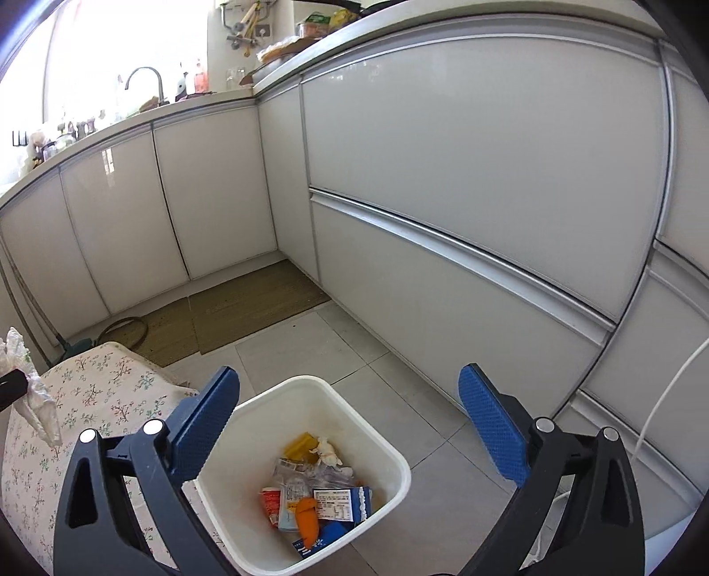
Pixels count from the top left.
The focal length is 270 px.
Pixel x=549, y=293 and the white plastic bin at x=390, y=457 are 0.264 m apart.
From the camera's viewpoint, the closer of the white plastic bin at x=390, y=457 and pixel x=209, y=206 is the white plastic bin at x=390, y=457.
Taking depth into account, pixel x=376, y=111 and pixel x=521, y=179 are 0.272 m apart.
The range from the camera to pixel x=521, y=179 is 0.247 m.
The estimated depth of pixel x=384, y=208 from the camera is 0.473 m.
The distance from the camera to pixel x=376, y=111 comes out to 0.388 m.
The z-distance from the camera to pixel x=502, y=316 is 0.338 m.
